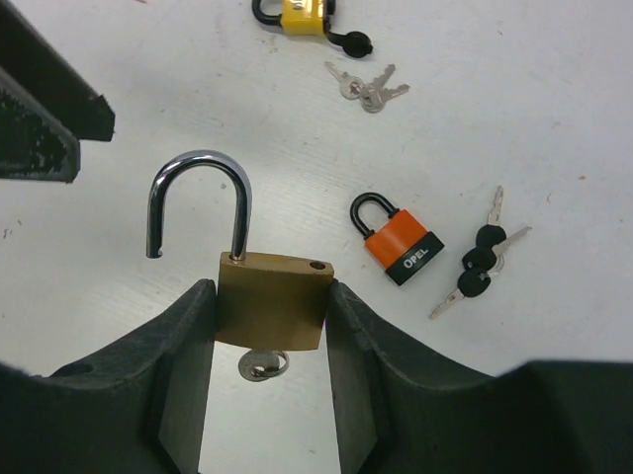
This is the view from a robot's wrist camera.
Query: please estimate depth for point (315, 95)
Result: 35.6 centimeters
Query: please estimate depth for the orange padlock located at (397, 240)
Result: 32.6 centimeters
Query: please estimate depth for the key located at (263, 366)
Result: 15.0 centimeters
Query: please estimate depth for the brass padlock located at (271, 301)
Result: 13.3 centimeters
